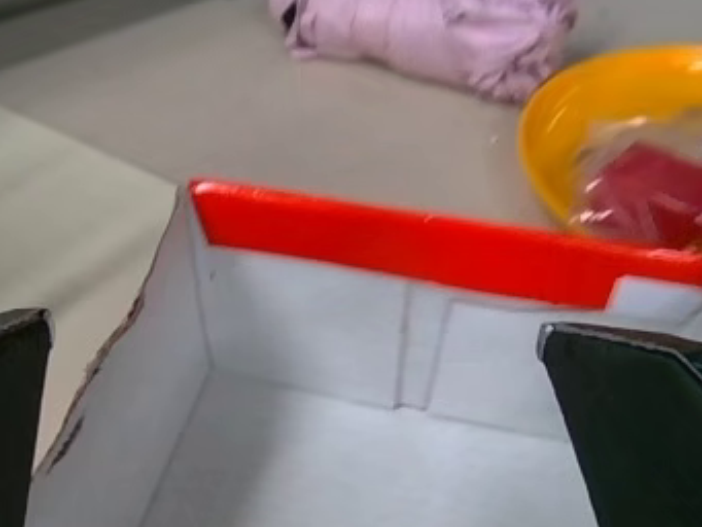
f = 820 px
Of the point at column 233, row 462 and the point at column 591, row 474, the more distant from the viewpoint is the point at column 233, row 462.
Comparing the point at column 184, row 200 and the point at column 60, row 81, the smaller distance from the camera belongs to the point at column 184, row 200.
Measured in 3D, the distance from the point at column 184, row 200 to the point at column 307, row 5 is 258 millimetres.
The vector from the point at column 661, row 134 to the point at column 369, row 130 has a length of 135 millimetres.
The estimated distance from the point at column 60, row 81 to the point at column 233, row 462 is 288 millimetres.
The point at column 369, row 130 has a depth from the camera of 414 millimetres.
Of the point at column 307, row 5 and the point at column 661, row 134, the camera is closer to the point at column 661, row 134.
